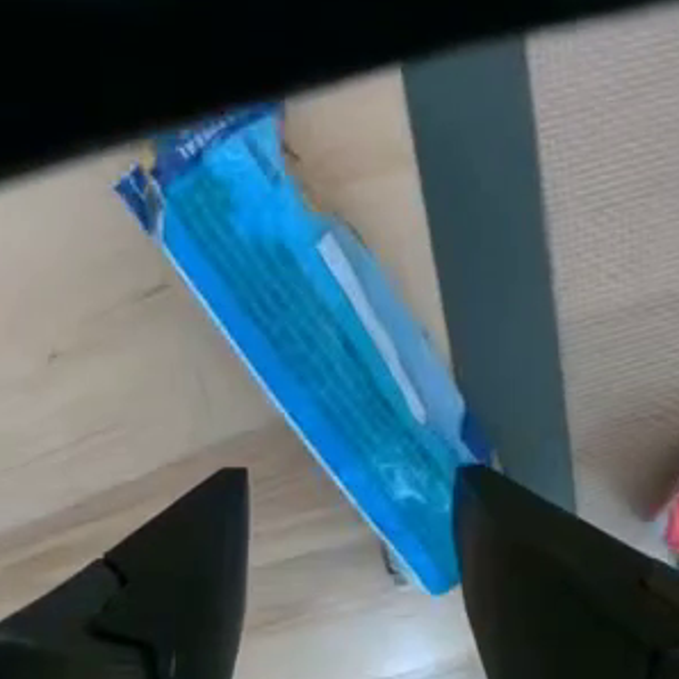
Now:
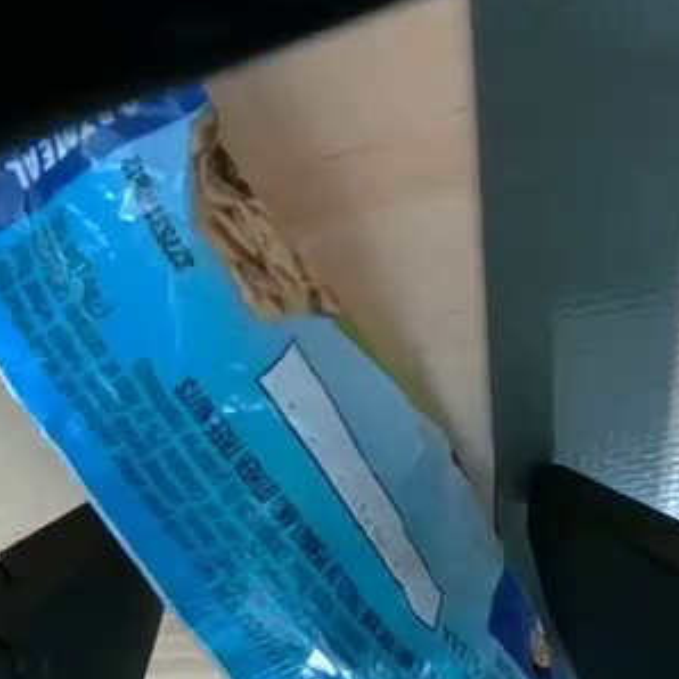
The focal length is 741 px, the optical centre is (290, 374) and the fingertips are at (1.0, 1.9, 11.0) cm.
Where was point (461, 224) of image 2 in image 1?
[410, 191]
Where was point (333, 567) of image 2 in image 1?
[365, 369]
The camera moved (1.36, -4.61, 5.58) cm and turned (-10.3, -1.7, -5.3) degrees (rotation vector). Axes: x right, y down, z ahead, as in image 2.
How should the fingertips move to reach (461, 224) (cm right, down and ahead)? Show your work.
Match in image 1: (410, 191)
Lens distortion: small
With the camera's turn undone = (410, 191) rotated by (10.3, 1.7, 5.3) degrees = (465, 54)
Shift in y = 54 - 224 = -170 px
Pixels from centre = 54 - 374 = -320 px
Depth = (focal length * move down - pixels from centre * move ahead) / shift = (741 * (-4.61) - (-320) * 5.58) / (-170) = (-3416.01 - (-1785.6)) / (-170) = -1630.41 / (-170) = 9.6 cm
Right of the camera = (x - centre x) * depth / focal length = (461 - 290) * 9.6 / 741 = 2.2 cm
Down from the camera = (y - centre y) * depth / focal length = (224 - 374) * 9.6 / 741 = -1.9 cm
From the fingertips = (right, down, depth) - fingertips = (2.2, -1.9, 9.6) - (1.0, 1.9, 11.0) = (1.2, -3.8, -1.4) cm
Between the fingers? no
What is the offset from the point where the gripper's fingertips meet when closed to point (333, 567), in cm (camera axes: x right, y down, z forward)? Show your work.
Match in image 1: (365, 369)
Lens distortion: small
With the camera's turn undone = (365, 369) rotated by (10.3, 1.7, 5.3) degrees = (395, 242)
Shift in y = 242 - 567 = -325 px
Pixels from centre = 242 - 374 = -132 px
Depth = (focal length * move down - pixels from centre * move ahead) / shift = (741 * (-4.61) - (-132) * 5.58) / (-325) = (-3416.01 - (-736.56)) / (-325) = -2679.45 / (-325) = 8.2 cm
Right of the camera = (x - centre x) * depth / focal length = (333 - 290) * 8.2 / 741 = 0.5 cm
Down from the camera = (y - centre y) * depth / focal length = (567 - 374) * 8.2 / 741 = 2.1 cm
From the fingertips = (right, down, depth) - fingertips = (0.5, 2.1, 8.2) - (1.0, 1.9, 11.0) = (-0.5, 0.2, -2.8) cm
Between the fingers? maybe
